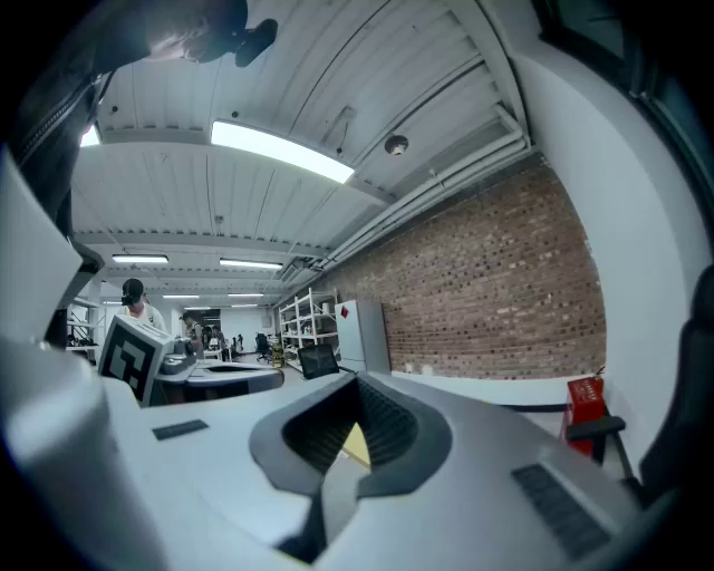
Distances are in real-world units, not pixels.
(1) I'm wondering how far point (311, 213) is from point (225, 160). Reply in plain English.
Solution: 1.36 metres
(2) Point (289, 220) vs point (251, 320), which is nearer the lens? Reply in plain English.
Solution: point (289, 220)
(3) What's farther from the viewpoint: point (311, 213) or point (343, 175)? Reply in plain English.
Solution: Point (311, 213), I'd say.
